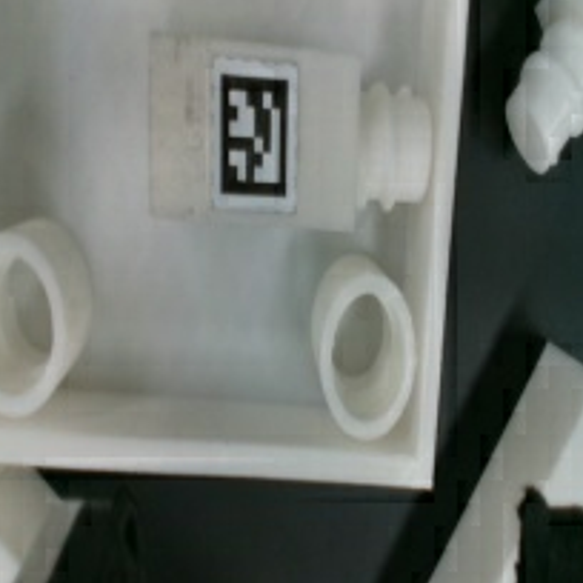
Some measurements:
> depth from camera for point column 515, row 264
approx. 18.3cm
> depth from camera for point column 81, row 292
approx. 15.9cm
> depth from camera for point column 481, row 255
approx. 18.2cm
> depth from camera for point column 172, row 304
approx. 17.2cm
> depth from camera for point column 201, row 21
approx. 16.3cm
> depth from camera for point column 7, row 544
approx. 15.2cm
